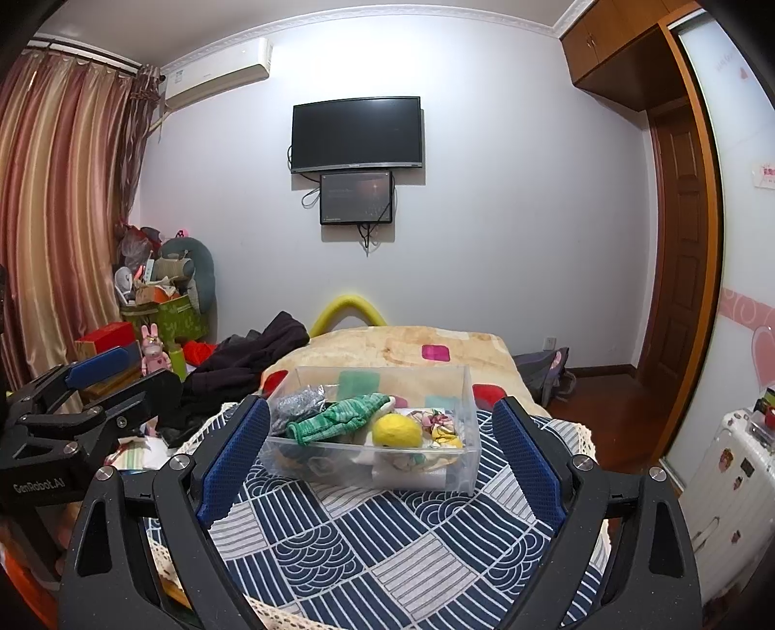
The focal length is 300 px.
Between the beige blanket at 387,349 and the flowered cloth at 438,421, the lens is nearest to the flowered cloth.
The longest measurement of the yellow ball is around 4.9cm.
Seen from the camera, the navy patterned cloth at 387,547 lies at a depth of 22.6cm.
